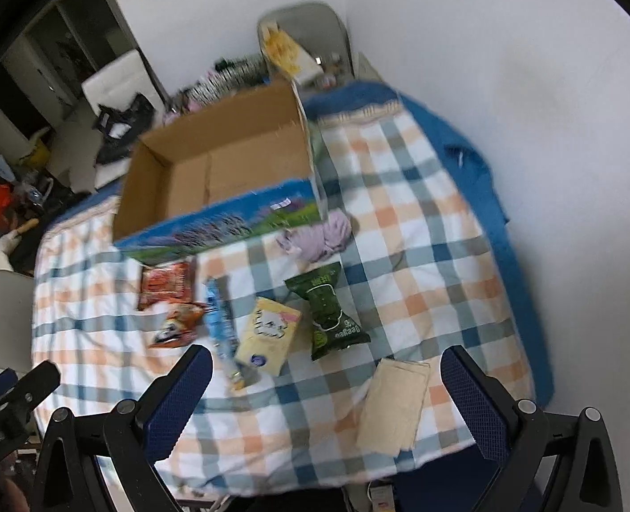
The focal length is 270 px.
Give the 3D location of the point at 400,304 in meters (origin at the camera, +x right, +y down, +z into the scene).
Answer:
(0.128, 0.072, 0.394)

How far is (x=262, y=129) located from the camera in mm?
519

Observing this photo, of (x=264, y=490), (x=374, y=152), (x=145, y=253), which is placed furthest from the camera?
(x=374, y=152)

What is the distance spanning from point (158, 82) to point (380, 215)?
1.43 metres

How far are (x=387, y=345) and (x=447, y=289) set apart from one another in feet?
0.42

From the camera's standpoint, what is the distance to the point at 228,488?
300 millimetres

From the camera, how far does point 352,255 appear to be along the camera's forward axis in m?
0.42

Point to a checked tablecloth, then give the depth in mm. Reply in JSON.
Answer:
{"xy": [417, 251], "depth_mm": 414}

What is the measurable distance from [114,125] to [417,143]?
1.50 meters

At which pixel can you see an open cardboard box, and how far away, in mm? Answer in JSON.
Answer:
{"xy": [222, 179], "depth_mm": 500}

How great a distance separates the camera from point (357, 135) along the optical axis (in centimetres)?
48.9

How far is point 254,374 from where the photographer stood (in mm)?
372

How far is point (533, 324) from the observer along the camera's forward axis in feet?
1.12

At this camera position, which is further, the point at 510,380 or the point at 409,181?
the point at 409,181

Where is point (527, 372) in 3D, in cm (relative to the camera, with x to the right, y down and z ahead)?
(34.5, 18.7, 31.8)

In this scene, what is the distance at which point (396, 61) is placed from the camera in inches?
26.82

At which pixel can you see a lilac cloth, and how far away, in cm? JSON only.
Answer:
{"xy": [320, 237], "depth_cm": 41.2}

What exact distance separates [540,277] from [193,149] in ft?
2.34

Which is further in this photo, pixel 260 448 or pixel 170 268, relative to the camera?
pixel 170 268

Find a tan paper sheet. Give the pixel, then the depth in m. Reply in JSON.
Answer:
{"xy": [393, 411], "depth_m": 0.334}

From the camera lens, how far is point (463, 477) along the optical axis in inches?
14.45
